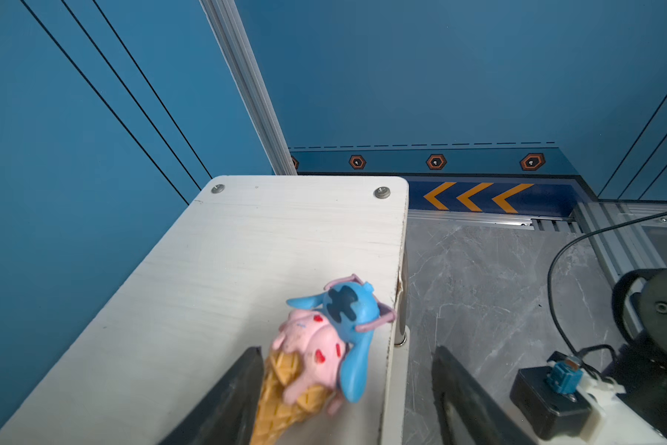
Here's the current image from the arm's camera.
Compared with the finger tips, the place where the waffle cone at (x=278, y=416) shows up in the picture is lower.
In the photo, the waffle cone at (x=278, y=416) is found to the left of the gripper.
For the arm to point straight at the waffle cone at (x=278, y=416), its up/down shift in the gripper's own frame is 0.004 metres down.
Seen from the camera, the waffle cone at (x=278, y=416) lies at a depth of 0.082 metres.
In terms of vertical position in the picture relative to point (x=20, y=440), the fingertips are further up.
